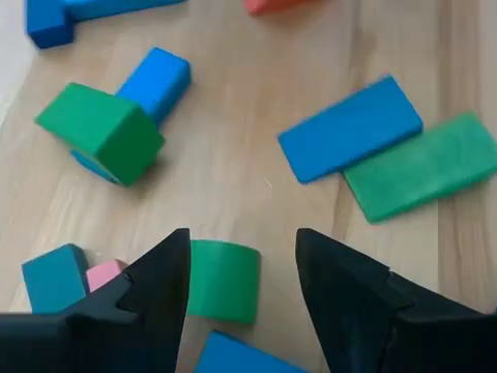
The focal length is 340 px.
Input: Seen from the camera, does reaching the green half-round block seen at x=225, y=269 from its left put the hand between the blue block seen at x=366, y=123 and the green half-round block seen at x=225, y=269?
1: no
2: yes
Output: 1
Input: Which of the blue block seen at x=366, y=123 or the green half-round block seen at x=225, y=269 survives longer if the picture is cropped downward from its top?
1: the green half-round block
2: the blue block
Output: 1
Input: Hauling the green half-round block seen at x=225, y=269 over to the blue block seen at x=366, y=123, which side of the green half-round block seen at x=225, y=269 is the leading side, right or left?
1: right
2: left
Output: 1
